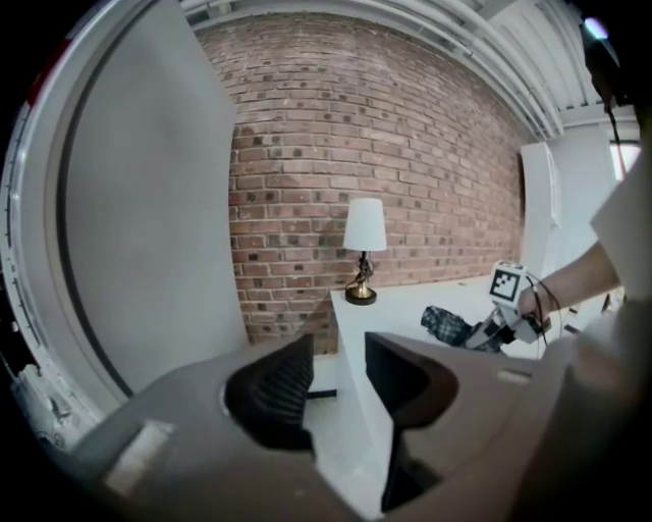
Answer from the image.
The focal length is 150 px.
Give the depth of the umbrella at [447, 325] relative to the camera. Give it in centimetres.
Approximately 28.3 centimetres.
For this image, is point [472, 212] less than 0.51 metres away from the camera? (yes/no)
No.
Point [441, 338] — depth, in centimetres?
Approximately 28.6 centimetres.
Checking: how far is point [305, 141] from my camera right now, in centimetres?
Approximately 51.5 centimetres.
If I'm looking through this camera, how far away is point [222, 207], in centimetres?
Approximately 42.7 centimetres.
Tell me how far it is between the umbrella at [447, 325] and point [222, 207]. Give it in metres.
Approximately 0.711 metres.
